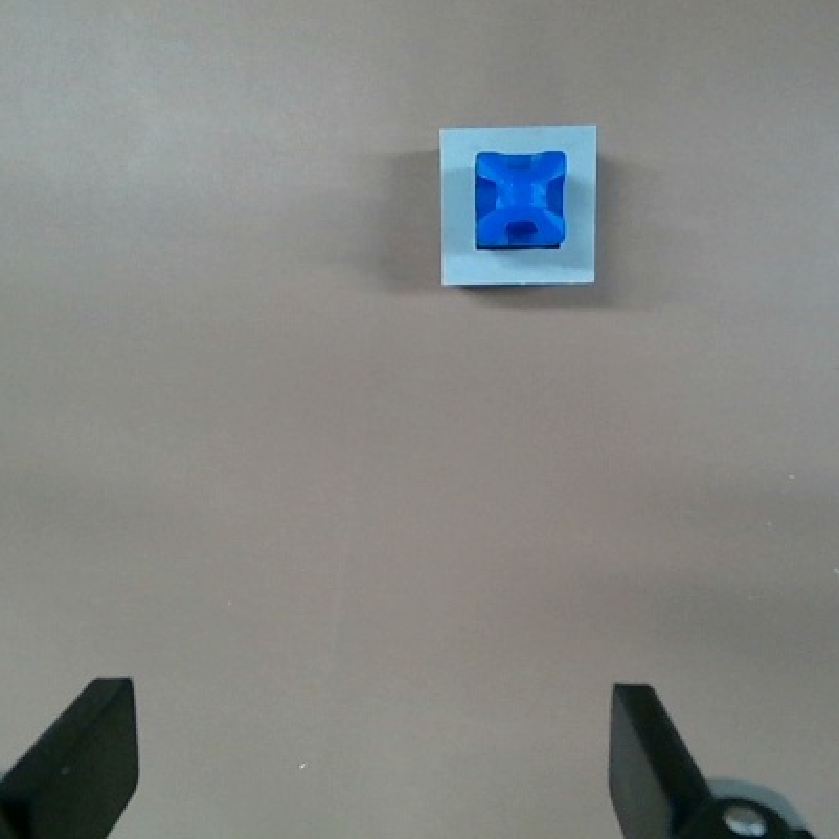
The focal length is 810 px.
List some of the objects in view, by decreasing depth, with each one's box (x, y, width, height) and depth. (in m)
light blue square block: [439, 126, 157, 161]; 0.475 m
blue plastic block: [475, 151, 92, 100]; 0.443 m

